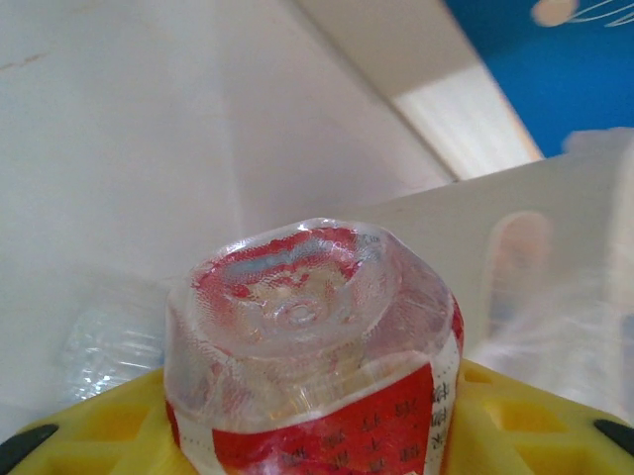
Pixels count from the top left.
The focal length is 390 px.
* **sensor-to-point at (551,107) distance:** 0.489 metres
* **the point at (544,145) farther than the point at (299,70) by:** 0.098 metres
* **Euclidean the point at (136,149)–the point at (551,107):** 0.487 metres
